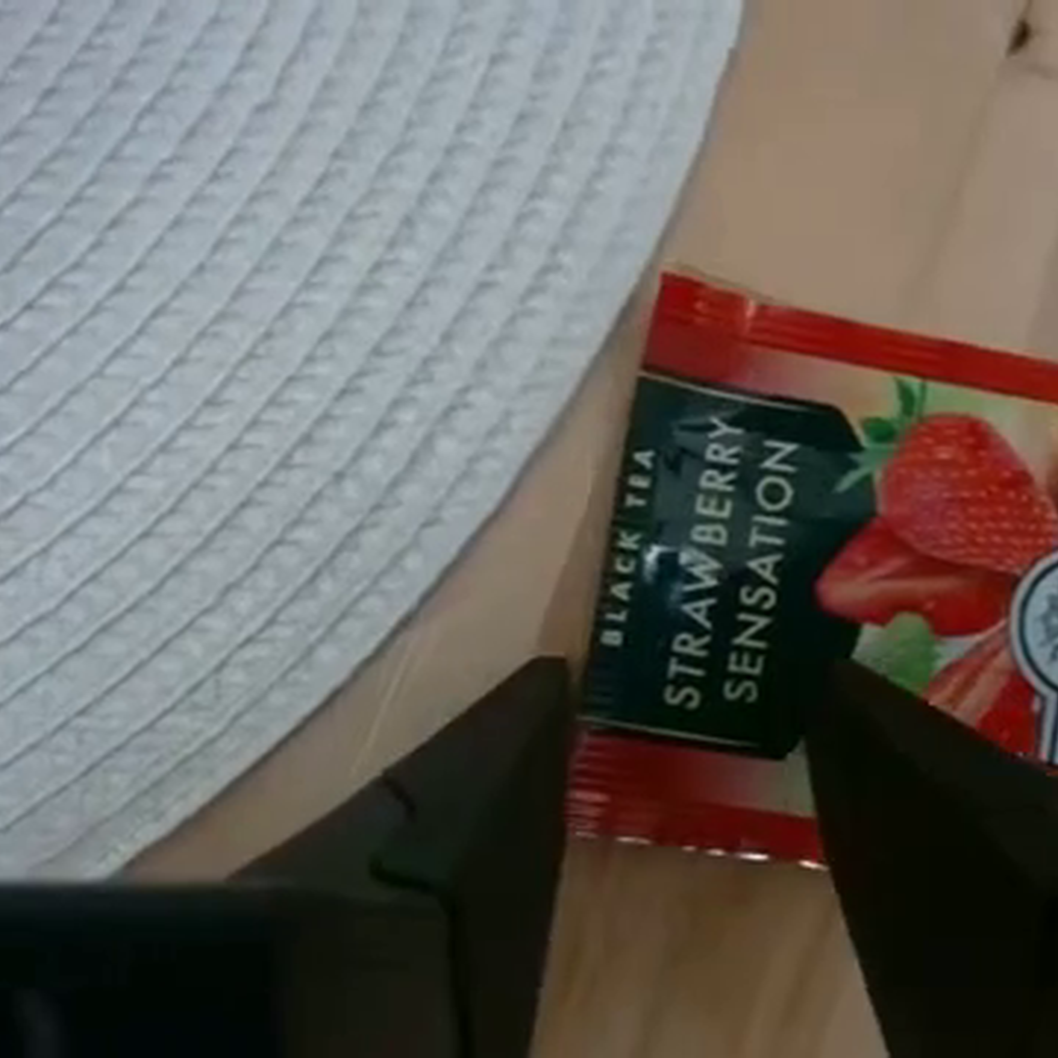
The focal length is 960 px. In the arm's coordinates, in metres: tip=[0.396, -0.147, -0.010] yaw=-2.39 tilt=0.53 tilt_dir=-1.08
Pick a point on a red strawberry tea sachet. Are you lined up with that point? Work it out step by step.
Red strawberry tea sachet: at (909, 601)
Where the gripper would land: (695, 703)
Error right in the image: about 0.025 m
Error up in the image: about 0.011 m
Image right, in the arm's axes = (cos(yaw), sin(yaw)) = (cos(-2.39), sin(-2.39)) = (-0.731, -0.683)
Image up, in the arm's axes = (-sin(yaw), cos(yaw)) = (0.683, -0.731)
Move = error right * image right + error up * image up = 0.025 * (-0.731, -0.683) + 0.011 * (0.683, -0.731) = (-0.011, -0.025) m
Target = tip + move = (0.396, -0.147) + (-0.011, -0.025) = (0.385, -0.172) m
Length of the move = sqrt((-0.011)^2 + (-0.025)^2) = 0.027 m
Lined up (within 0.02 m)? 0.027 >= 0.02, so no
